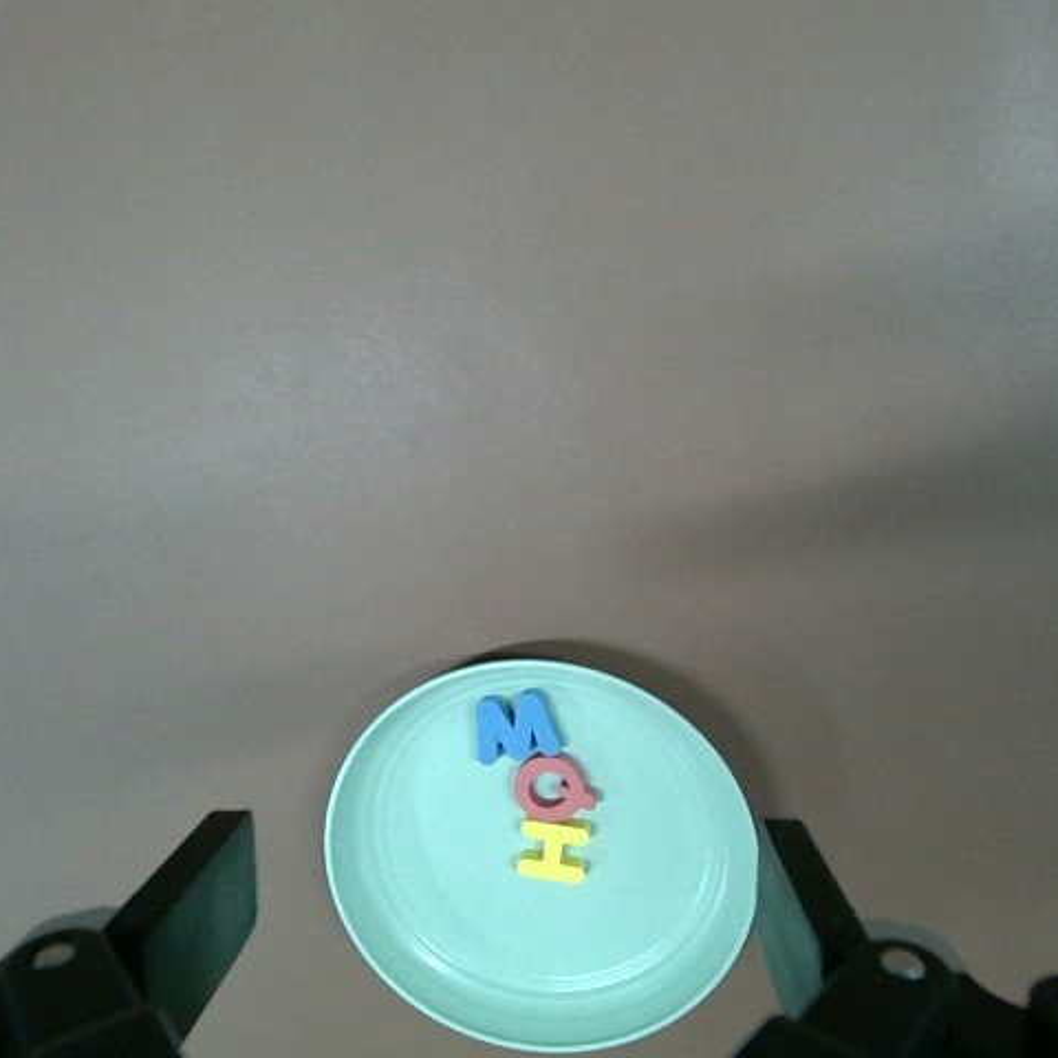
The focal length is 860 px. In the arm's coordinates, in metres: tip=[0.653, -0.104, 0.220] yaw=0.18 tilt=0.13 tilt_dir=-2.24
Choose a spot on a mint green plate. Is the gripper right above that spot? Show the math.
Mint green plate: at (519, 959)
Going straight down, the gripper lands at: (588, 589)
Gap right in the image ≈ -0.038 m
Gap up in the image ≈ -0.189 m
Image right, in the arm's axes = (cos(yaw), sin(yaw)) = (cos(0.18), sin(0.18)) = (0.984, 0.179)
Image up, in the arm's axes = (-sin(yaw), cos(yaw)) = (-0.179, 0.984)
Move = gap right · image right + gap up · image up = -0.038 · (0.984, 0.179) + (-0.189) · (-0.179, 0.984) = (-0.004, -0.193) m
Target = tip + move = (0.653, -0.104) + (-0.004, -0.193) = (0.649, -0.297) m
Length of the move = √((-0.004)² + (-0.193)²) = 0.193 m
Lined up (within 0.02 m)? 0.193 ≥ 0.02, so no
